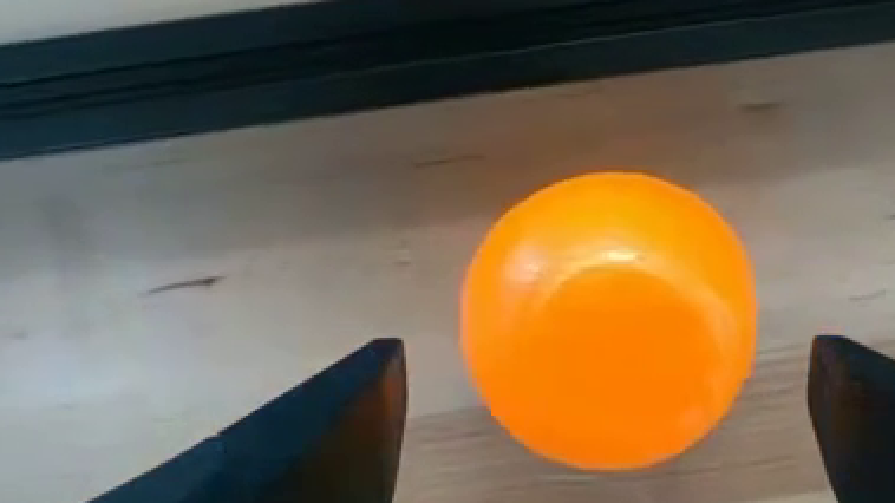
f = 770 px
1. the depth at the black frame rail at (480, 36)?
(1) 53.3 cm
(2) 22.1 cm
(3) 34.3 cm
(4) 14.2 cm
4
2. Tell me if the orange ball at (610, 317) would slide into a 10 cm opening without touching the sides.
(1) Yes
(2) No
1
